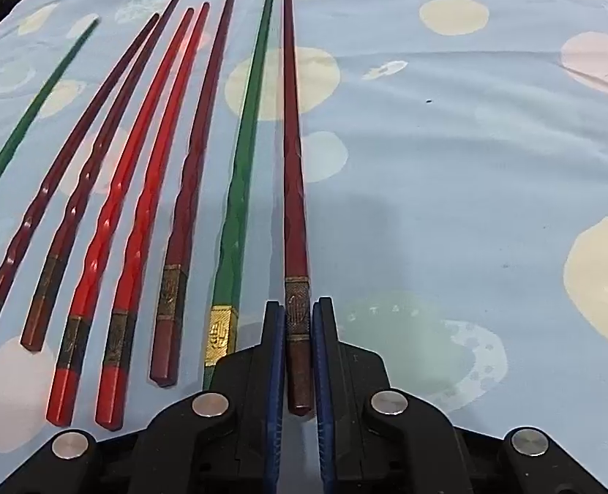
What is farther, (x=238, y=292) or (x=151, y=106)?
(x=151, y=106)

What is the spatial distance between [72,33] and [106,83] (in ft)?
0.343

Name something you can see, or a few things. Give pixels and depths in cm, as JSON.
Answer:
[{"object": "dark red chopstick", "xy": [291, 151], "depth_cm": 16.8}]

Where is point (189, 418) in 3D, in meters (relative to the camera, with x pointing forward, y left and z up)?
(0.073, 0.020, -0.030)

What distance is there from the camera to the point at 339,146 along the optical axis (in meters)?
0.167

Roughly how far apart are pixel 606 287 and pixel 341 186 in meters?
0.097

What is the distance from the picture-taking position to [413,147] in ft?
0.524

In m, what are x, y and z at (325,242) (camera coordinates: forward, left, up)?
(0.148, -0.007, 0.001)

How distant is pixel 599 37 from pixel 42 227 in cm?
27.6

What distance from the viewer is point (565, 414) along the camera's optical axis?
104 millimetres

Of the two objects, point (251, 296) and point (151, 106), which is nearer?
point (251, 296)

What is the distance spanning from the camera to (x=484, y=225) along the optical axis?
138mm

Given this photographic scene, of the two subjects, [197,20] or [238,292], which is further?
[197,20]

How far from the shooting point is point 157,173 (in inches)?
6.97

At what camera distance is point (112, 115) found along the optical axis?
20.7 cm

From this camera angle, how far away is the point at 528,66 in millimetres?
167

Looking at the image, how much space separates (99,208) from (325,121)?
0.332ft

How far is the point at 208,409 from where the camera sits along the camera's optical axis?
0.075 metres
